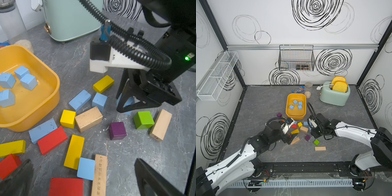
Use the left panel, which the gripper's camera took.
Robot, is the green light @ <186, 58> under 10 centimeters from your finger tips? Return a boolean.
false

to point at the blue plug @ <105, 32> how must the gripper move in left right and up down
Give it in centimetres.
Translate 3.0 centimeters right and 9.6 centimeters up.

What's the remaining forward stroke to the blue plug @ <105, 32>, in centimetres?
It's 10.9 centimeters.

